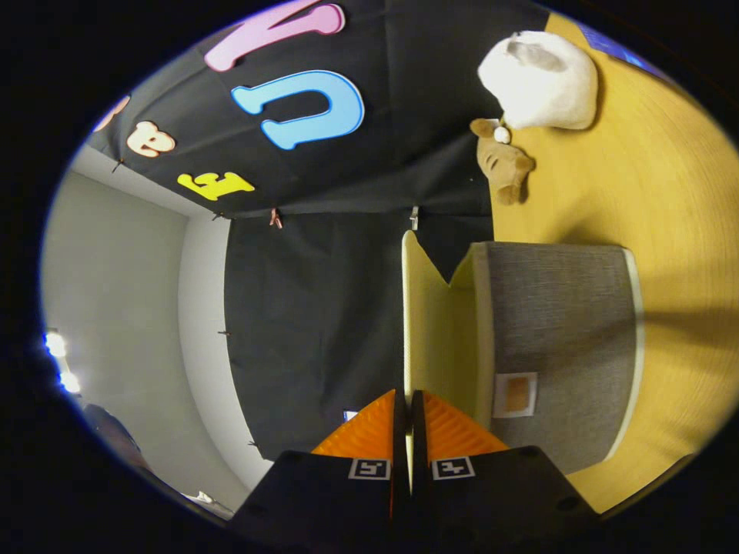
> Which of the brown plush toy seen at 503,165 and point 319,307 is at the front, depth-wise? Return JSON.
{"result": "brown plush toy seen at 503,165"}
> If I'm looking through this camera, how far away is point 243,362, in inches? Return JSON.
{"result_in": 46.9}
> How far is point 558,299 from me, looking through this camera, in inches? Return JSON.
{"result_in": 5.5}
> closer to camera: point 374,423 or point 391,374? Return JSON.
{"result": "point 374,423"}
